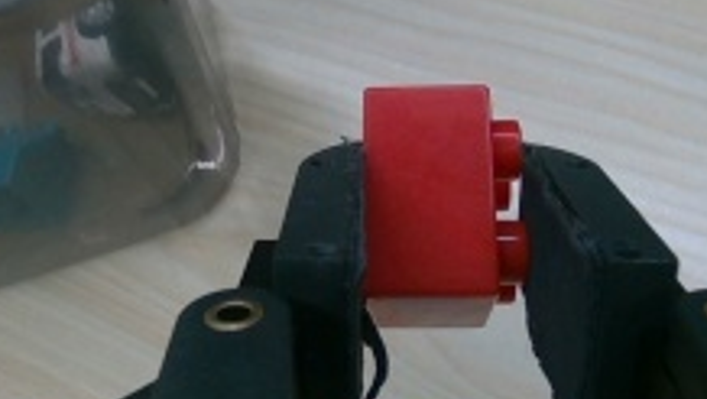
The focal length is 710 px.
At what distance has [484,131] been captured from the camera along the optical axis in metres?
0.109

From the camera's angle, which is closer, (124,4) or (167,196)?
(124,4)

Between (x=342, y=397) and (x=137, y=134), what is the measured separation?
0.413 feet

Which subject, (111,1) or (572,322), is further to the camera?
(111,1)

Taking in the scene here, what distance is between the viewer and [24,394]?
8.84 inches

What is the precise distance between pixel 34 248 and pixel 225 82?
8.6 centimetres

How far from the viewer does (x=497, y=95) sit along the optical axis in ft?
0.822

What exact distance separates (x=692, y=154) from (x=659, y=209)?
25 mm

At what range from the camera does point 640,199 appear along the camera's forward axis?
0.226m

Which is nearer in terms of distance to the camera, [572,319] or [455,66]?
[572,319]

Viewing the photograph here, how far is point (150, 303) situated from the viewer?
9.15 inches

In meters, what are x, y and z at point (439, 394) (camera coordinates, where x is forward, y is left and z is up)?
(0.208, -0.025, -0.056)

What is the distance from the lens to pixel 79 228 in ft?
0.712

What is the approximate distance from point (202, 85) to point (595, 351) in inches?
5.55

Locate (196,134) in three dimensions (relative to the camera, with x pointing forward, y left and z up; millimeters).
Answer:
(203, 45, 19)

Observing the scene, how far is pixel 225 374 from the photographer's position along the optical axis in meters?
0.064

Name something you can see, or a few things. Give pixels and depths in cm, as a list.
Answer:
- red brick (429, 193): 10.5 cm

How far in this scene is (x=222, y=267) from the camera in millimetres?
235
